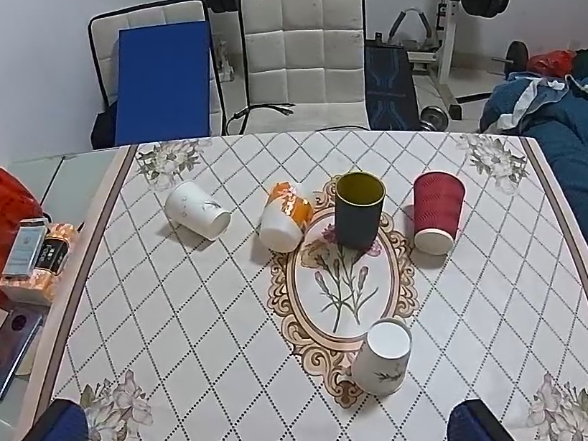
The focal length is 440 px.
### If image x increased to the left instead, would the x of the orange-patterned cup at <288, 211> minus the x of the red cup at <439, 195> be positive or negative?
positive

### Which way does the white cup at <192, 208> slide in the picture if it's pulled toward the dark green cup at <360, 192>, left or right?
right

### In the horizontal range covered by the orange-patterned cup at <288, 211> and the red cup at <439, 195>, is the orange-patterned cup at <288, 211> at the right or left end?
left

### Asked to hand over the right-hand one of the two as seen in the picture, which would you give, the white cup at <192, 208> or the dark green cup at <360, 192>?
the dark green cup

